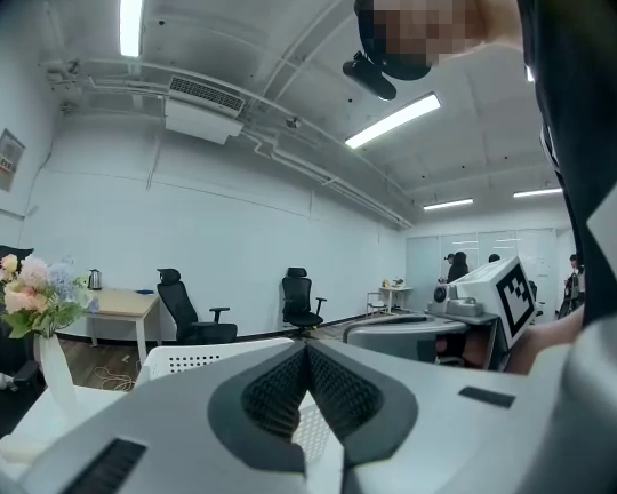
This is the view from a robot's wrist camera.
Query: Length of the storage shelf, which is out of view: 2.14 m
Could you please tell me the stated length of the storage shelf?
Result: 2.14 m
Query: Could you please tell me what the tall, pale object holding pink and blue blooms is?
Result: A flower vase
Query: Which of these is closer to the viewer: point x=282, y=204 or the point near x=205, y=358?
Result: point near x=205, y=358
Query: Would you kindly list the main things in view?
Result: In view are gripper jaws, a vase of flowers, a desk with a kettle, office chairs, a white perforated container, a black-and-white square marker, ceiling lights and some people.
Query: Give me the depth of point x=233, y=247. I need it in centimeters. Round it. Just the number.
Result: 239
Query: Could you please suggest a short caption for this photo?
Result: Gripper's view of a bright office
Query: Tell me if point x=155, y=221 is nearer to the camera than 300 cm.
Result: Yes
